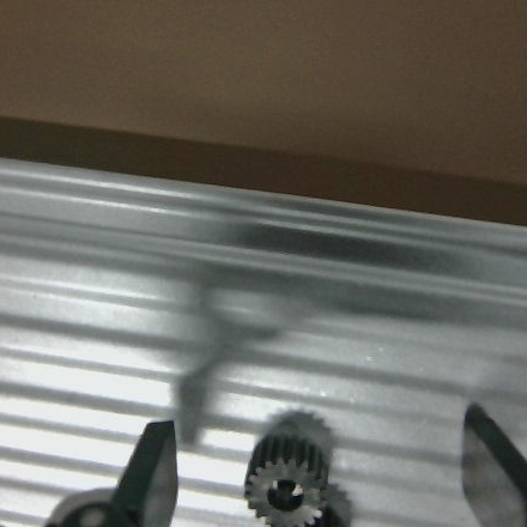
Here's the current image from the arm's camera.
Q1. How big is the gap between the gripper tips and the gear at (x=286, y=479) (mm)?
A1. 18 millimetres

